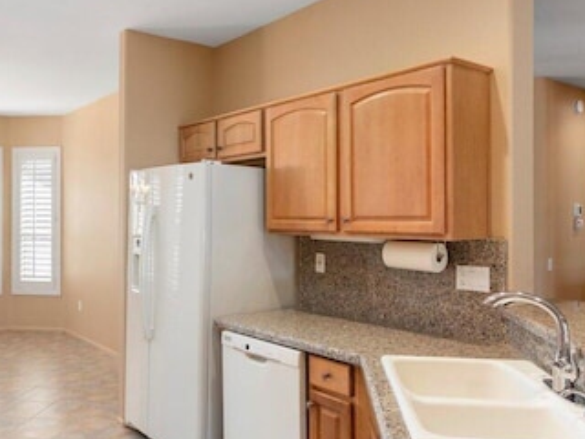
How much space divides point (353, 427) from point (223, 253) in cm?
126

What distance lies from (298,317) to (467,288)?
99cm

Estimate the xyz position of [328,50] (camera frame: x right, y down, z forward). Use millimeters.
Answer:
(201, -1010, 3466)

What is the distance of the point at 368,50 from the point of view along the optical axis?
10.6 ft

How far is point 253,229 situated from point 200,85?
4.87 feet

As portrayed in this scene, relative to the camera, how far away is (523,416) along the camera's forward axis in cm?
185

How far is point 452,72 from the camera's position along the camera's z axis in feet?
8.11

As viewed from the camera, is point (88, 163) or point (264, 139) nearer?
point (264, 139)

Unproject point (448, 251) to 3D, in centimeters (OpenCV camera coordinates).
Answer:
(74, 16, 285)

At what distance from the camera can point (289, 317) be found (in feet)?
10.9

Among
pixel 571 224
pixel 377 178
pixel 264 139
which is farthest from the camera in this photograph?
pixel 571 224

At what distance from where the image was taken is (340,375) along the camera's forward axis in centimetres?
250

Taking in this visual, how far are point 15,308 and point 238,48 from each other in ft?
16.1

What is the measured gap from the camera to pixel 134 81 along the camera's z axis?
12.9 feet

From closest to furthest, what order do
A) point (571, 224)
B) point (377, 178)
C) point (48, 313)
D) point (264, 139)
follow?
point (377, 178) < point (264, 139) < point (571, 224) < point (48, 313)

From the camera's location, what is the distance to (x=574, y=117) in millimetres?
5862

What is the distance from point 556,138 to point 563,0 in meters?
2.17

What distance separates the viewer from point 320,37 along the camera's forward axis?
352 centimetres

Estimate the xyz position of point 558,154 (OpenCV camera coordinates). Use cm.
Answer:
(246, -61, 562)

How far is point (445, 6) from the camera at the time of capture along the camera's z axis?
2.84 m

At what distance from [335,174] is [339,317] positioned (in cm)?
92

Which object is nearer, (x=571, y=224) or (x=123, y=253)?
(x=123, y=253)
